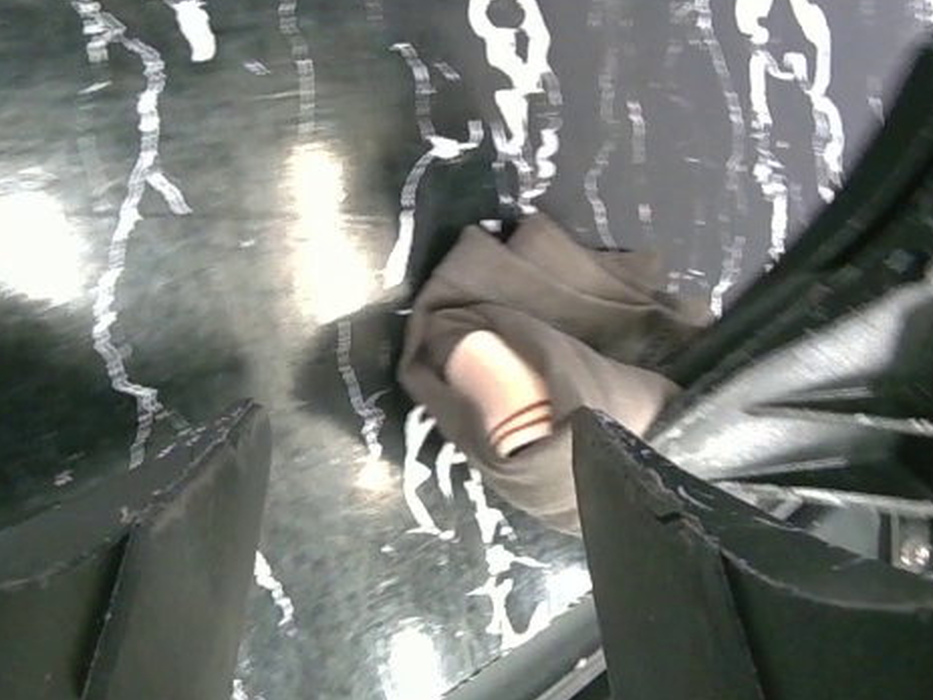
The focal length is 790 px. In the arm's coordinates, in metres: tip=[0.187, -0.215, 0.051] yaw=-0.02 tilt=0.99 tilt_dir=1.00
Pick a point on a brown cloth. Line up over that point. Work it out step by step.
Brown cloth: pixel (589, 317)
Spot straight below the gripper: (306, 394)
Offset right in the image ≈ 0.072 m
Offset up in the image ≈ 0.017 m
Image right, in the arm's axes = (cos(yaw), sin(yaw)) = (cos(-0.02), sin(-0.02)) = (1.000, -0.020)
Image up, in the arm's axes = (-sin(yaw), cos(yaw)) = (0.020, 1.000)
Move = offset right * image right + offset up * image up = 0.072 * (1.000, -0.020) + 0.017 * (0.020, 1.000) = (0.072, 0.016) m
Target = tip + move = (0.187, -0.215) + (0.072, 0.016) = (0.259, -0.199) m
Distance to move = sqrt(0.072^2 + 0.016^2) = 0.074 m
Lined up before the move (within 0.02 m)? 0.074 >= 0.02, so no
